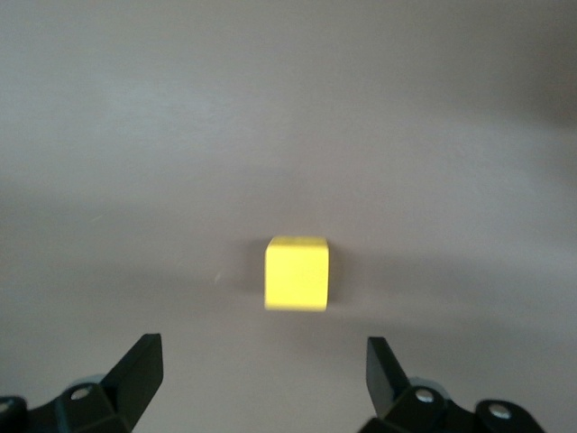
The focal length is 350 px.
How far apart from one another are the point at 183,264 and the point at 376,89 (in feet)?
0.78

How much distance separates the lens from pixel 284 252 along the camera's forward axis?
0.27 metres

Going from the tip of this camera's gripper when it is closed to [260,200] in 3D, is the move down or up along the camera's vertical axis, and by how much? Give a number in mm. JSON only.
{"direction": "up", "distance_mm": 75}

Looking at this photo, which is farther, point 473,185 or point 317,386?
point 317,386

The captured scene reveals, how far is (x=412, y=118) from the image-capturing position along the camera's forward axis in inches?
11.91

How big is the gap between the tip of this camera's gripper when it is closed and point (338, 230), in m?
0.17

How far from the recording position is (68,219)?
336mm

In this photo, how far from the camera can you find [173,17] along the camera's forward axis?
1.012ft

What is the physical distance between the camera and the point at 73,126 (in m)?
0.33

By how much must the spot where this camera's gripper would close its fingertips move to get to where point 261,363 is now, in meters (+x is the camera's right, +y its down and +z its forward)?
(-0.017, 0.081, 0.174)

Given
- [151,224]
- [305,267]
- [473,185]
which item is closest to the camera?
[305,267]

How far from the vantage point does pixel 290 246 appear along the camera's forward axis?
276mm

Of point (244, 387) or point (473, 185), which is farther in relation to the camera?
point (244, 387)

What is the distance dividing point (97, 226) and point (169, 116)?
0.417 feet

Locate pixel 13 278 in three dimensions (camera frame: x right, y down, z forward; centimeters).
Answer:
(-27.9, 6.1, 34.8)

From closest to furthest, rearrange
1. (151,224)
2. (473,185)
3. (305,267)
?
(305,267)
(473,185)
(151,224)

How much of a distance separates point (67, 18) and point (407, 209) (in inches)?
13.94

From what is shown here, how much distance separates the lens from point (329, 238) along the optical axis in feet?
1.05

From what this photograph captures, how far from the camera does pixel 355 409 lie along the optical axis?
1.100 ft

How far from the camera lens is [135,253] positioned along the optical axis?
0.34m

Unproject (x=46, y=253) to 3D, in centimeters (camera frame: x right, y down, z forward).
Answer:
(-24.2, 3.6, 34.2)

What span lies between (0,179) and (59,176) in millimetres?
61

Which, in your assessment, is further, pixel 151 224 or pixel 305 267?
pixel 151 224

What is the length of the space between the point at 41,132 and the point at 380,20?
32.8cm

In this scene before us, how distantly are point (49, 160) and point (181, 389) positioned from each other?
0.26 m

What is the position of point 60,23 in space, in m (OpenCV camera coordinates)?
(-0.211, -0.178, 0.317)

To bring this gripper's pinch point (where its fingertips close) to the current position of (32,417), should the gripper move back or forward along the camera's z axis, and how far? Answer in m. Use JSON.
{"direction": "back", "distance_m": 0.061}
